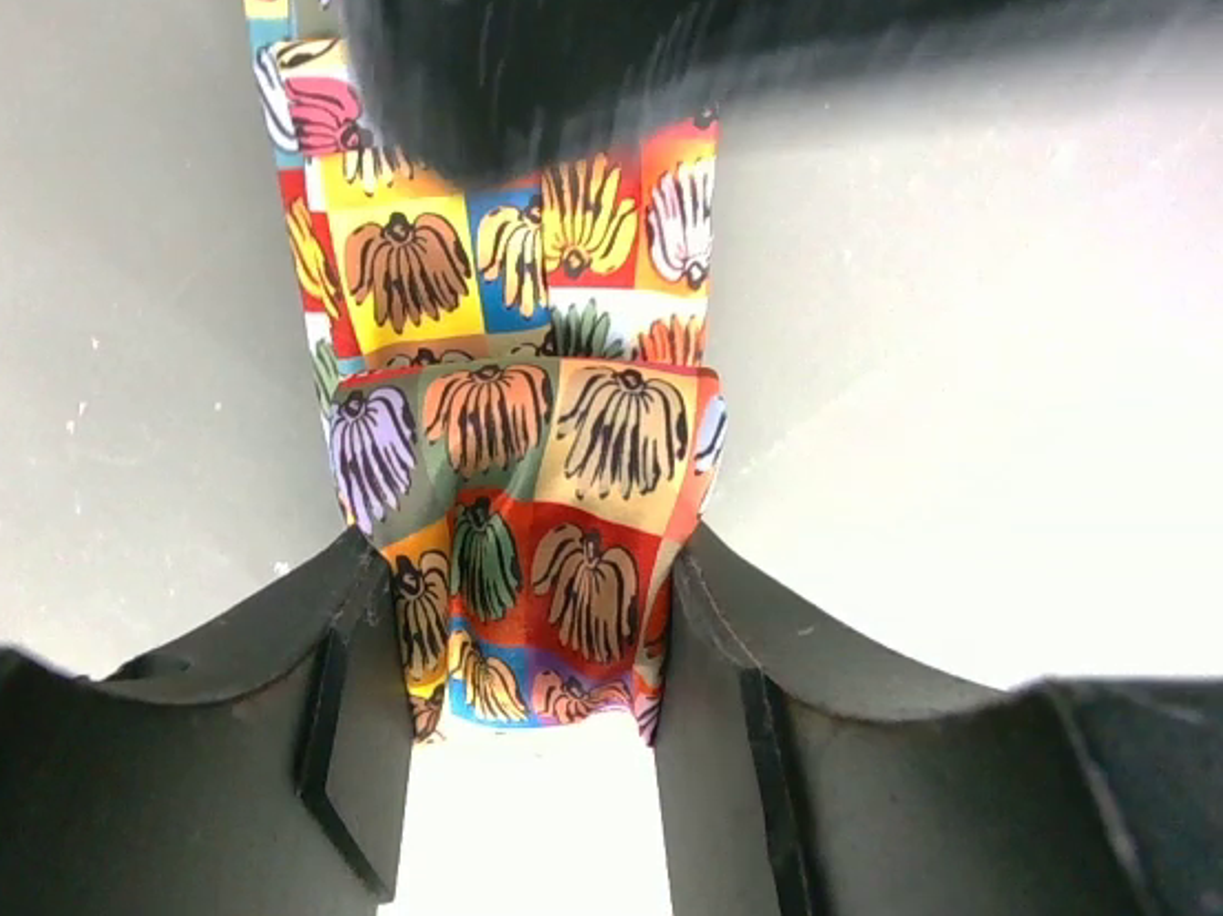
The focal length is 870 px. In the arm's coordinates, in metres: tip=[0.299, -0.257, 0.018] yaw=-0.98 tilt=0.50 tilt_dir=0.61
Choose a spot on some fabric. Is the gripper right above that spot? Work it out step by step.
Fabric: pixel (523, 403)
Spot straight below the gripper: (532, 504)
Offset right in the picture: about -0.001 m
Offset up in the picture: about 0.029 m
Picture right, in the arm's axes = (cos(yaw), sin(yaw)) = (cos(-0.98), sin(-0.98)) = (0.557, -0.830)
Picture up, in the arm's axes = (-sin(yaw), cos(yaw)) = (0.830, 0.557)
Move = offset right * picture right + offset up * picture up = -0.001 * (0.557, -0.830) + 0.029 * (0.830, 0.557) = (0.024, 0.017) m
Goal = tip + move = (0.299, -0.257) + (0.024, 0.017) = (0.323, -0.240) m
Distance to move = sqrt(0.024^2 + 0.017^2) = 0.029 m
Lined up (within 0.02 m)? 0.029 >= 0.02, so no
